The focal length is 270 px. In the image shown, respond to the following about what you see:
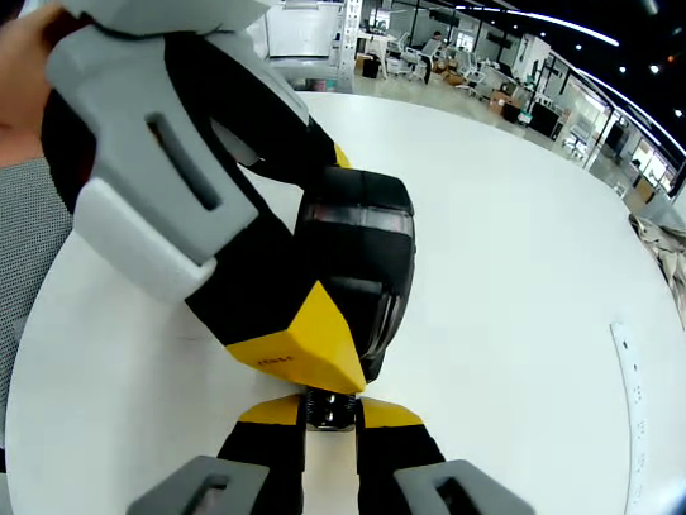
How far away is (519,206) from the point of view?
0.858 feet

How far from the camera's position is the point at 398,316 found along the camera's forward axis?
0.291 feet

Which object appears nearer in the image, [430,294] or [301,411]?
[301,411]

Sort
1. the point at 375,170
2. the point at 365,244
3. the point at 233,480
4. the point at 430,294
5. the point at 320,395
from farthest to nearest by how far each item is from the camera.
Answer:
the point at 375,170, the point at 430,294, the point at 320,395, the point at 365,244, the point at 233,480

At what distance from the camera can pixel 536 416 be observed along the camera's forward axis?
11.8cm

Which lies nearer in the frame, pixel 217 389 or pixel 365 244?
pixel 365 244

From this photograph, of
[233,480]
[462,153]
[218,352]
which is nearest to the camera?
[233,480]

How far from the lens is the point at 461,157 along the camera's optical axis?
0.312 m

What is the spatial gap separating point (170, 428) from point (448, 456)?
0.149 m

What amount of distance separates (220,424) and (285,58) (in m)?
1.163

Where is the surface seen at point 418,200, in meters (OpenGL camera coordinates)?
(0.068, 0.052, -0.233)

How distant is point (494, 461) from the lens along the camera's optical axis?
101 mm

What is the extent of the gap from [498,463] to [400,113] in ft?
1.499

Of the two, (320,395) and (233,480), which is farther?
(320,395)

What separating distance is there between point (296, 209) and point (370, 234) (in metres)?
0.135

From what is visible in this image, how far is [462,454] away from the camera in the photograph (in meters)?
0.105

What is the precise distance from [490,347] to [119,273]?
0.881ft

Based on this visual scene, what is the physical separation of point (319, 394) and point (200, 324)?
83mm

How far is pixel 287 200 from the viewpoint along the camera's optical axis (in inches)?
8.41

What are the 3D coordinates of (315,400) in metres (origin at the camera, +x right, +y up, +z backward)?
(-0.012, -0.063, -0.106)

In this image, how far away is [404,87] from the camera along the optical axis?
3180 millimetres

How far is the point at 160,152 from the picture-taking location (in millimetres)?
39

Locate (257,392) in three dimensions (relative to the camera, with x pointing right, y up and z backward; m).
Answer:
(-0.043, -0.069, -0.119)
